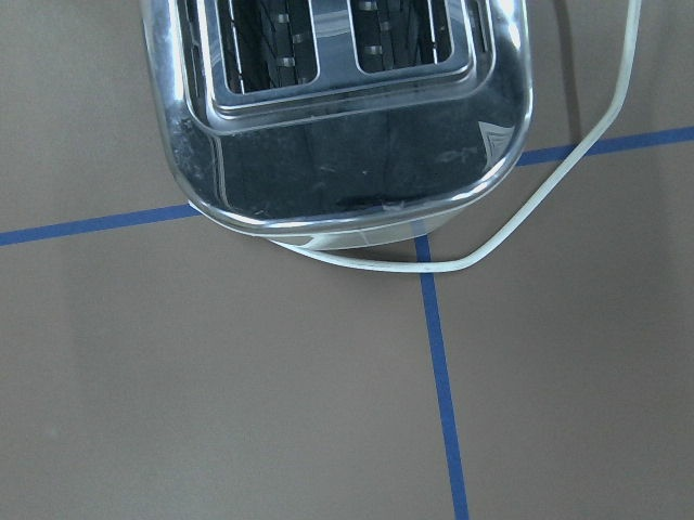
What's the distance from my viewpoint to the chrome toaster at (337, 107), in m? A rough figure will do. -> Relative to the camera, the chrome toaster at (337, 107) sits at a depth of 0.20 m.
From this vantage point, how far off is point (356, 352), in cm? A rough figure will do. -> The camera sees point (356, 352) at a depth of 38 cm.
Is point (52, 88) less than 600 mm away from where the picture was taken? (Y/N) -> Y
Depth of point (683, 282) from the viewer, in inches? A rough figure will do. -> Looking through the camera, point (683, 282) is about 14 in away.
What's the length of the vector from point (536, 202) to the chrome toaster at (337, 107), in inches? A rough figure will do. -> The direct distance between point (536, 202) and the chrome toaster at (337, 107) works out to 9 in.
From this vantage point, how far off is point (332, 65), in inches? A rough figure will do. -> Point (332, 65) lies at roughly 8 in from the camera.
